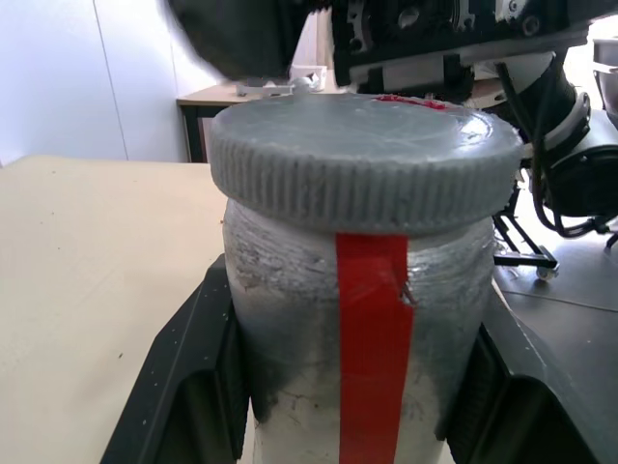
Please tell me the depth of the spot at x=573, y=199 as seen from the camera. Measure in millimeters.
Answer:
approximately 294 millimeters
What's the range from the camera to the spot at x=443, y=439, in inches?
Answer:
approximately 2.8 inches
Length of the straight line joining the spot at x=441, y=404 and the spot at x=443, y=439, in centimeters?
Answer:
approximately 1.2 centimeters
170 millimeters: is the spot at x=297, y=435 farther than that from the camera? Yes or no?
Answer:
no
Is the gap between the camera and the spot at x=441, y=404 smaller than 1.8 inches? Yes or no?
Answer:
no
